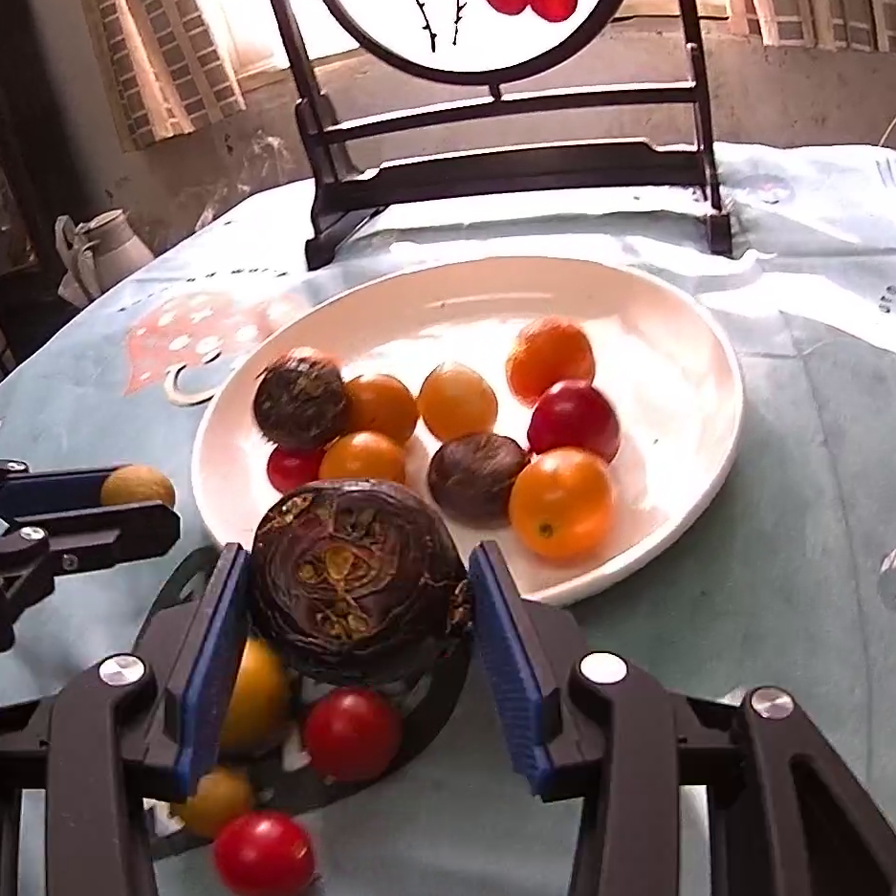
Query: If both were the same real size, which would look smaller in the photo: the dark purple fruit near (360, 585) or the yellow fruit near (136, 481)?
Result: the yellow fruit
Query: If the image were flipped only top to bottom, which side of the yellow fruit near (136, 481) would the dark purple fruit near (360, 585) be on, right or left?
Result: right
